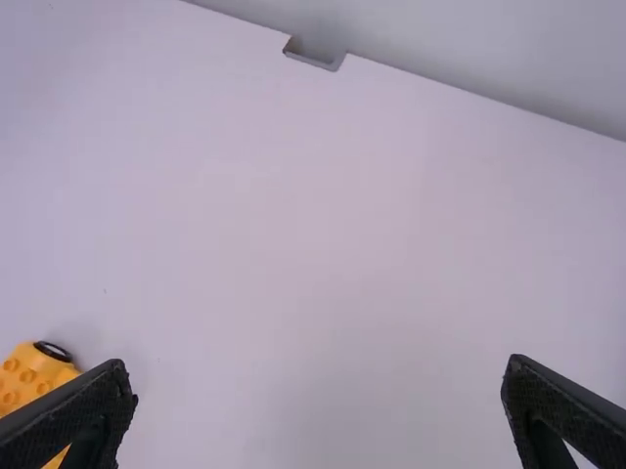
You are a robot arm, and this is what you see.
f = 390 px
How far does the hand have to reach forward to get level with the studded yellow block seen at (37, 368), in m? Round it.
=> 0.13 m.
In the left-right direction, how far is the studded yellow block seen at (37, 368) from the fingers, in m? Round it.
=> Left: 0.19 m.
